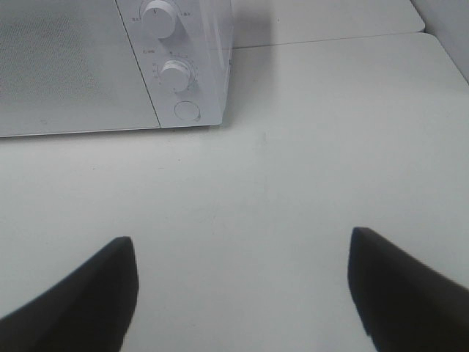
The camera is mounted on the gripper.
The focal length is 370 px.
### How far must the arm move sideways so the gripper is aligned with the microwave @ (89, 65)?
left 175 millimetres

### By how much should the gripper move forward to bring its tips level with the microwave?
377 millimetres

